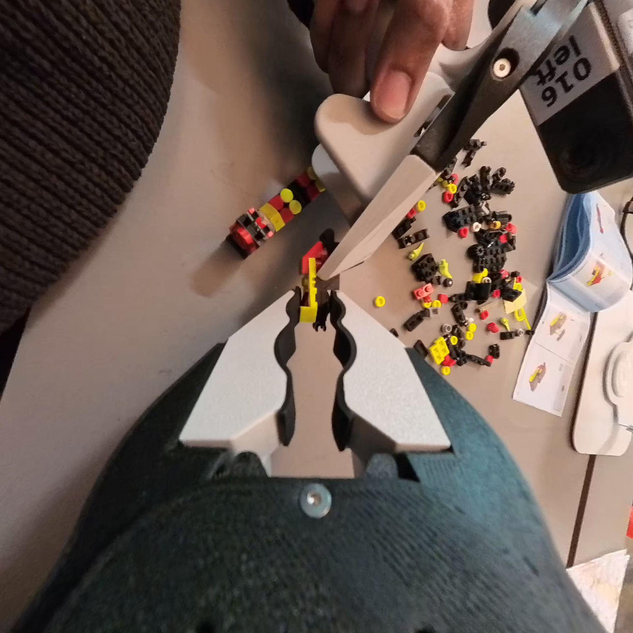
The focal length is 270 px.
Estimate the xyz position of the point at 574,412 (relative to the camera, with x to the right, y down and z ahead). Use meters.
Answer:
(0.322, 0.120, 0.332)

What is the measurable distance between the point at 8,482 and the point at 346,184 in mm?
226

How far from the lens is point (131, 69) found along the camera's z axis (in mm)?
104

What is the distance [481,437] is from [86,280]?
176mm

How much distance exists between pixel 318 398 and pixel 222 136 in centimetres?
17.5

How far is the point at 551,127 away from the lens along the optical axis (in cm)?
15.0

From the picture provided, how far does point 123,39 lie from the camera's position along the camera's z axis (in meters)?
0.097

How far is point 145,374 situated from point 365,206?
0.144 m

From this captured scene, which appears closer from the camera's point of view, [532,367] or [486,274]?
[486,274]

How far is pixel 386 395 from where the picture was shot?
0.076 meters

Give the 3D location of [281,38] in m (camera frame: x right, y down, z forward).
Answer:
(-0.022, -0.171, 0.163)

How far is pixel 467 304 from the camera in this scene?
0.244m

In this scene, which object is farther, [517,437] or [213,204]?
[517,437]

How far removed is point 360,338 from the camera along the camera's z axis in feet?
0.320

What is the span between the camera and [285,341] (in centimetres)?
10.1

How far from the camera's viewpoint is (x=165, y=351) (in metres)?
0.149

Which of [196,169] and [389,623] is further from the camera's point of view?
[196,169]

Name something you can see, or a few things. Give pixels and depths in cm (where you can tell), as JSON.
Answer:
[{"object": "table", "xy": [103, 342], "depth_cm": 13.7}, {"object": "clear plastic tub", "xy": [599, 410]}, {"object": "folded instruction sheet", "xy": [551, 356], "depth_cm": 30.2}]
